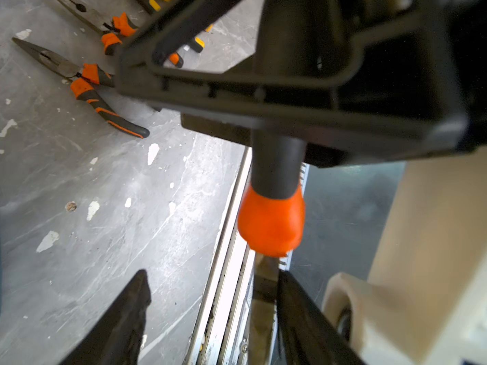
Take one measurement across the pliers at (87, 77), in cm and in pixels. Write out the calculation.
True size ≈ 4.0 cm
Opposite edges: (74, 94), (97, 65)
Size in the image = √((97 - 74)² + (94 - 65)²) = 37 px
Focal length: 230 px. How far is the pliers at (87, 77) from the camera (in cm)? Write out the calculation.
Depth = focal length × true size / size in the image = 230 × 4.0 / 37 = 24.9 cm
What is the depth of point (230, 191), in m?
0.336
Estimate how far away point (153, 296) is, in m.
0.273
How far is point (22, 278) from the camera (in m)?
0.223
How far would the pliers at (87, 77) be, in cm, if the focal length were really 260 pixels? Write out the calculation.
Depth = focal length × true size / size in the image = 260 × 4.0 / 37 = 28.1 cm
